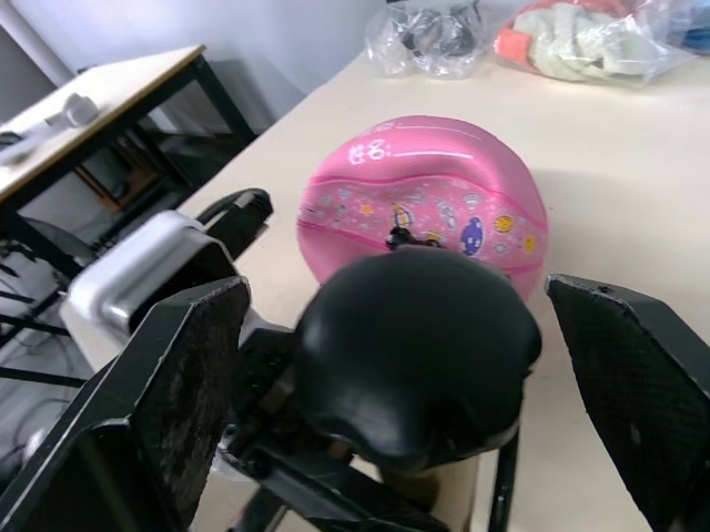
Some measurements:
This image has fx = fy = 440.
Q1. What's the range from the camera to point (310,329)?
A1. It's roughly 7.8 centimeters from the lens.

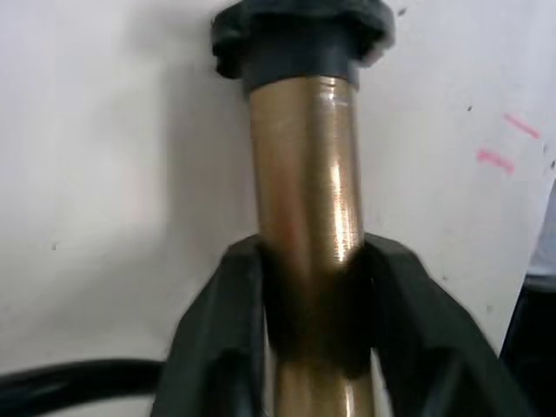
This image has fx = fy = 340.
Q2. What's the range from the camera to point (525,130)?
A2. It's roughly 14.2 centimeters from the lens.

